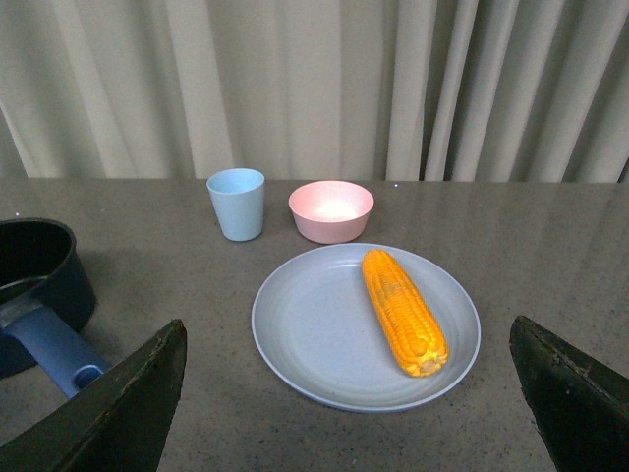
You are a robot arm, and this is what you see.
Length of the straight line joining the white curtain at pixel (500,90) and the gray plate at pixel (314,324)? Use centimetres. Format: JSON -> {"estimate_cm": 50.2}
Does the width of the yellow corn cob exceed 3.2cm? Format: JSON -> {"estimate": true}
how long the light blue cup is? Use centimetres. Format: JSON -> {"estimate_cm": 10.4}
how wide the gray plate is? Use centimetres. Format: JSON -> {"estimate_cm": 22.0}
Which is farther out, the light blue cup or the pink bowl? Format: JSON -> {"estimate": "pink bowl"}
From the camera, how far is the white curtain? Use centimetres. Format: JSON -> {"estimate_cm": 63.4}
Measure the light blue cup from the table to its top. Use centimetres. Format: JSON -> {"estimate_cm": 8.1}
